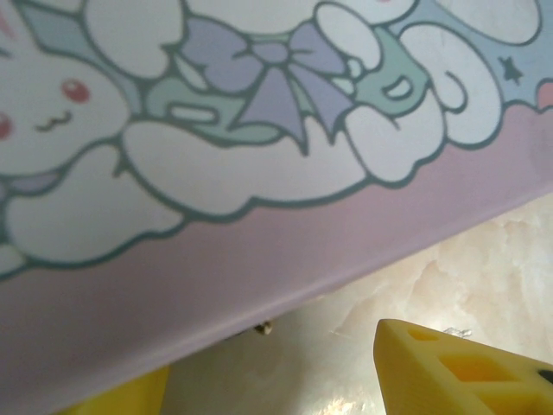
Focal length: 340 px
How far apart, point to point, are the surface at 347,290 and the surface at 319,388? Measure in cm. ~3.4 centimetres
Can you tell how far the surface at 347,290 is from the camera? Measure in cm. ~12.2 centimetres
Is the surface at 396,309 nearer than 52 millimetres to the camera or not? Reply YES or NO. NO
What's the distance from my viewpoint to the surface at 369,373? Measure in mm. ~118 millimetres
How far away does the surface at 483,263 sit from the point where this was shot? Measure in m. ~0.152 metres
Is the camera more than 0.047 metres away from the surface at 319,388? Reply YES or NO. YES
